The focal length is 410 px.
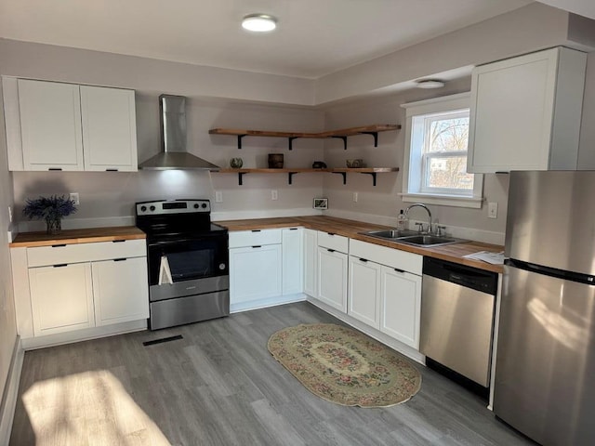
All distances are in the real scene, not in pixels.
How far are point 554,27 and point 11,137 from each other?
377 centimetres

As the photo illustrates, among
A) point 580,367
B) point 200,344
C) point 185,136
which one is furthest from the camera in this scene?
point 185,136

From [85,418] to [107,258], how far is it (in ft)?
4.38

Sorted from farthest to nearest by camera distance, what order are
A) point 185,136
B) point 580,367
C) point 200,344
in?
point 185,136
point 200,344
point 580,367

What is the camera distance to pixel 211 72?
12.6 ft

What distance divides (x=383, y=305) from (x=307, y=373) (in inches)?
32.7

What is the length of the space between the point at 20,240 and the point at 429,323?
123 inches

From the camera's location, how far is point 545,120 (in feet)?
7.69

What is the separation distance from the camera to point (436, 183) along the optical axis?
3.62 metres

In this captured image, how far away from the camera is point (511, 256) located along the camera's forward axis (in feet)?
7.25

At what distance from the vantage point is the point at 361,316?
138 inches

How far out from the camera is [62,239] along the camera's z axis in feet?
10.4

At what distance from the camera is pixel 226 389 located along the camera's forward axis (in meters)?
2.66

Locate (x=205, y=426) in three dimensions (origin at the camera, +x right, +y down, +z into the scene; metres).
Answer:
(-0.52, 1.15, 2.29)

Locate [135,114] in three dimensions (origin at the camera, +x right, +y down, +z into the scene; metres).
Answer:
(-1.44, -0.96, 3.60)

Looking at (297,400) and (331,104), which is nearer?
(297,400)

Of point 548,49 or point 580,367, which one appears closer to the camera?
point 580,367

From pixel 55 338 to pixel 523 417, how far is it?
3.36 meters

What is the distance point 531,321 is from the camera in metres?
2.11

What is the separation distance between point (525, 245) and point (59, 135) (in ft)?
11.3

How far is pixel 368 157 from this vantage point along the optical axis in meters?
4.28

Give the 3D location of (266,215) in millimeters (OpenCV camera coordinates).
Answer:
(-360, -91, 4680)

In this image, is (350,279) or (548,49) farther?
(350,279)
